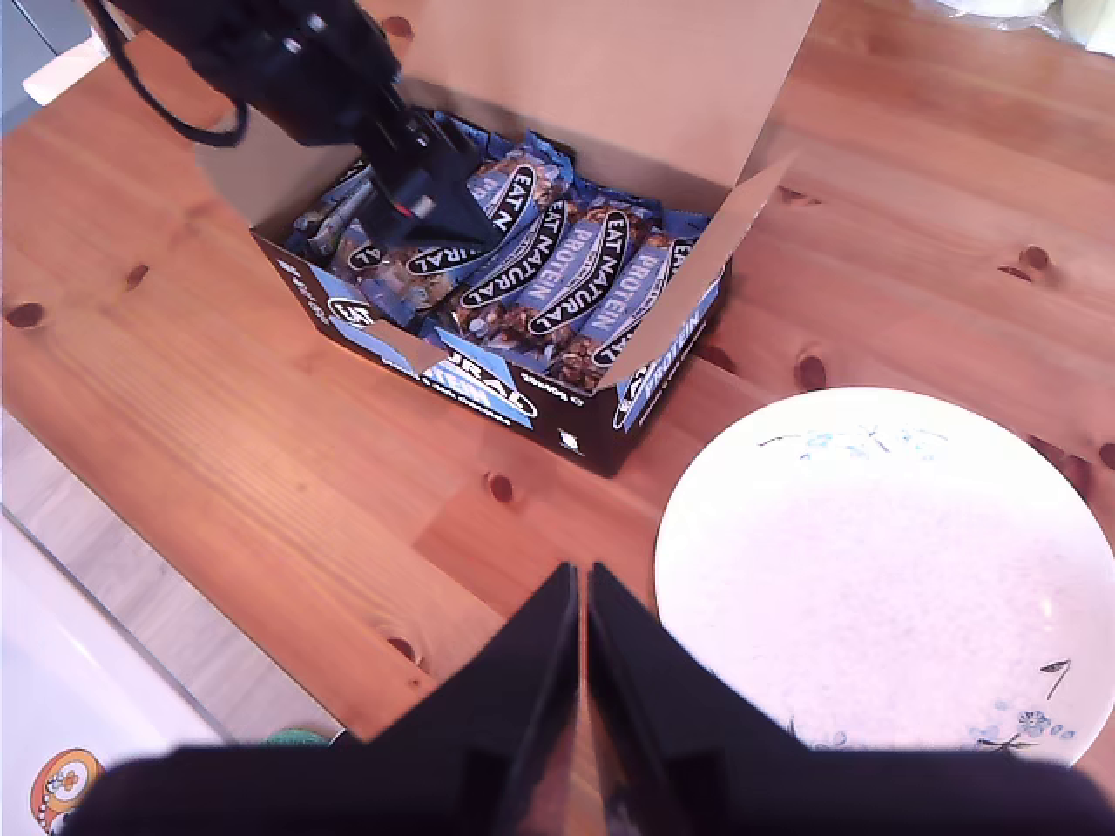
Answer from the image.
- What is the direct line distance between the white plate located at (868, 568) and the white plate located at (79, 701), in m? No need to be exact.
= 0.41
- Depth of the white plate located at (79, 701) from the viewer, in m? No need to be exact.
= 0.41
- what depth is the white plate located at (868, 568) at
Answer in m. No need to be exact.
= 0.38
